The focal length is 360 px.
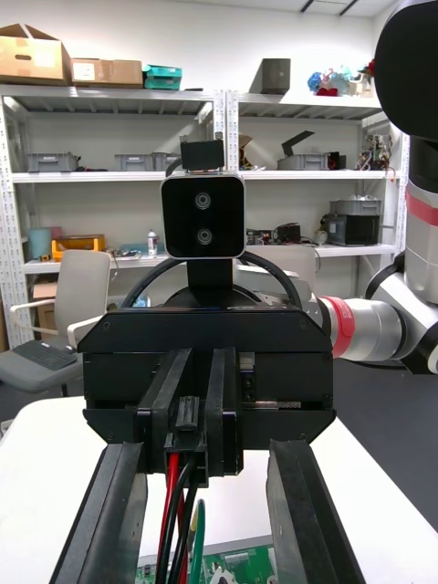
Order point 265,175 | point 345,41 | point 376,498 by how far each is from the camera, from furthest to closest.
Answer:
point 345,41, point 265,175, point 376,498

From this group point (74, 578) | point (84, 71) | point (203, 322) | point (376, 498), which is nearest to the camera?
point (74, 578)

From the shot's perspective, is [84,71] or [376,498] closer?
[376,498]

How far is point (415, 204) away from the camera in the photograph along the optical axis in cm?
33.6

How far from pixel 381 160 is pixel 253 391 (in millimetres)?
3136

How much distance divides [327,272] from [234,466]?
312.2 cm

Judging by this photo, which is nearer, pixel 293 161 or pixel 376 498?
pixel 376 498

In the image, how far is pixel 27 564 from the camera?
47.5 centimetres

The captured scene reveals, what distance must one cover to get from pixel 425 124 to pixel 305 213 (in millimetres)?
2907

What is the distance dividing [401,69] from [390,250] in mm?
2874

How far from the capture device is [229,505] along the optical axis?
56.1 centimetres

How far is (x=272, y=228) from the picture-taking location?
302.5 centimetres

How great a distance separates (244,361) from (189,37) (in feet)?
10.413

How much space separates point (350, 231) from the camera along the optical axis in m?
2.840

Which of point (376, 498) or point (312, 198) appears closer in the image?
point (376, 498)

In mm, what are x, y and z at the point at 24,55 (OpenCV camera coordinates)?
(-1078, -1327, 1991)

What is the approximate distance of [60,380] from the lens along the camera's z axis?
1608mm

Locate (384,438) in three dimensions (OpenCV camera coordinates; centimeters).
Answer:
(83.6, 73.5, 176.0)

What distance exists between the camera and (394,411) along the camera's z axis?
1990mm

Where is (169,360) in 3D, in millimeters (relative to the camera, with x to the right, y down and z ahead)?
(-18, 28, 142)

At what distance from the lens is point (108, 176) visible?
7.776 feet

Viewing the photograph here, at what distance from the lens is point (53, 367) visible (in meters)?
1.652

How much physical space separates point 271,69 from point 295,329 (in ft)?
8.661
